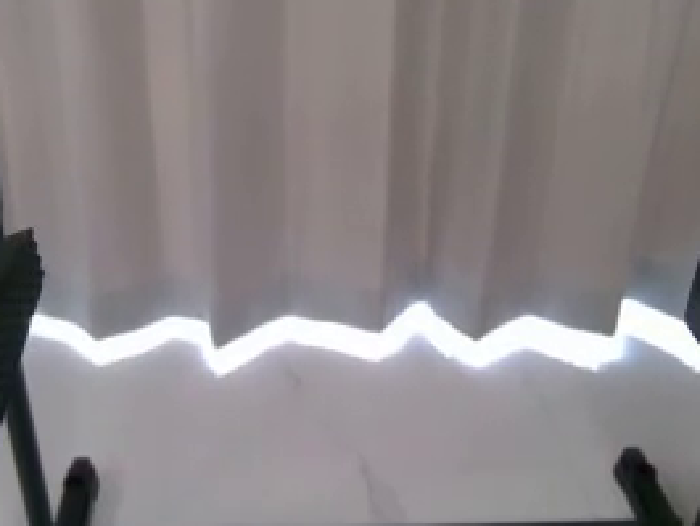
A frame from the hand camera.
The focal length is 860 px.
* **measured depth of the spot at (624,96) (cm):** 123
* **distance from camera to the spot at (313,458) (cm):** 115
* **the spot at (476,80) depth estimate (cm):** 122
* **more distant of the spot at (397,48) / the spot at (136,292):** spot at (136,292)
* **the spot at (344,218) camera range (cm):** 127
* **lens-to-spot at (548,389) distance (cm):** 131
